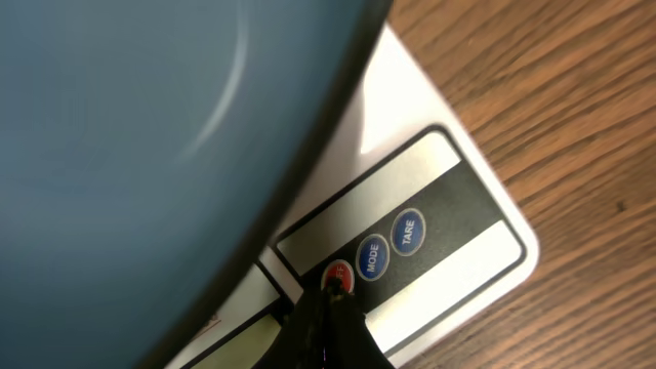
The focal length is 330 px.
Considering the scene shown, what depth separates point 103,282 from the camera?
111 millimetres

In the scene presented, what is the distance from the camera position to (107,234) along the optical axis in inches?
4.38

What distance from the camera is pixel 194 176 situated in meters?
0.111

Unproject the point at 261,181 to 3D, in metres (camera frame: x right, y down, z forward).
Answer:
(-0.022, -0.001, 0.110)

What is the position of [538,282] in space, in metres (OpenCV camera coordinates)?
(0.079, 0.037, 0.124)

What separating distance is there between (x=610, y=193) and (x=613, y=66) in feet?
0.155

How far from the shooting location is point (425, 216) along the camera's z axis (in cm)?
10.9

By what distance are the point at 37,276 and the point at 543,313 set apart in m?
0.182

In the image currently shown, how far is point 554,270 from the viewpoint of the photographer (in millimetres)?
124

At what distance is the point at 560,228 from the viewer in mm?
124

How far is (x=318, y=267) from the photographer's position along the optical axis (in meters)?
0.111

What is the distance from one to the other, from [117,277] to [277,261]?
54 millimetres

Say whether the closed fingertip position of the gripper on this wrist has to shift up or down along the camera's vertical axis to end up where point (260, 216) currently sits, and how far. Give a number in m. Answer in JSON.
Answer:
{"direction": "up", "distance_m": 0.023}

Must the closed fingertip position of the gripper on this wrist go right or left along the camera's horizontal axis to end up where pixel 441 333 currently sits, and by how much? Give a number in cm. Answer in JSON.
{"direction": "right", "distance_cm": 3.9}

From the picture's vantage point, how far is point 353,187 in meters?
0.108

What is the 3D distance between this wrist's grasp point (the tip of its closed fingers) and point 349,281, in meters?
0.018

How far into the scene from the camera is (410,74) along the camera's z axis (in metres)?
0.107

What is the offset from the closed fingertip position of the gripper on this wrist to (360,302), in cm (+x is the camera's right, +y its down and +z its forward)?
(1.1, 0.6, 1.7)

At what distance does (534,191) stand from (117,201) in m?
0.149

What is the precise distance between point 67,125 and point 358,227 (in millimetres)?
105

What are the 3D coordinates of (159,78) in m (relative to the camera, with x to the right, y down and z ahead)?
(-0.058, -0.036, 0.113)

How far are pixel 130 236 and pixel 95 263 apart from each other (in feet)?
0.050
